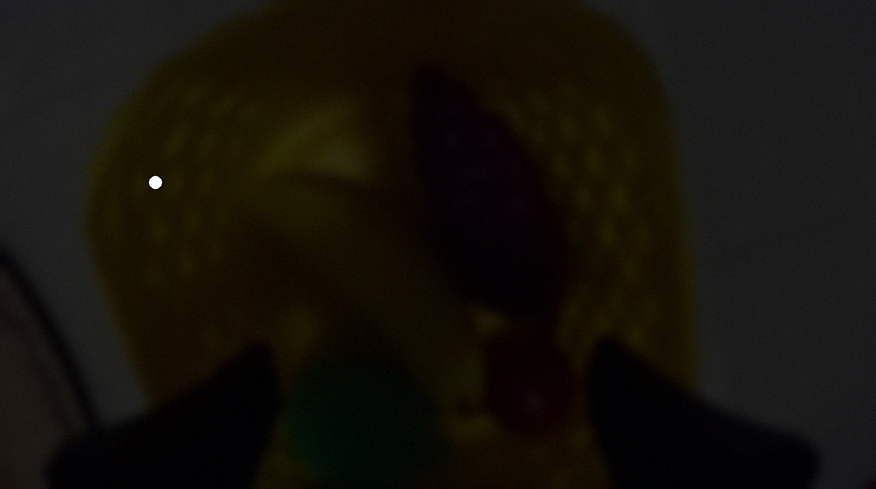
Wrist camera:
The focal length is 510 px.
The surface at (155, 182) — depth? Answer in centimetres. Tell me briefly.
Roughly 14.7 centimeters.

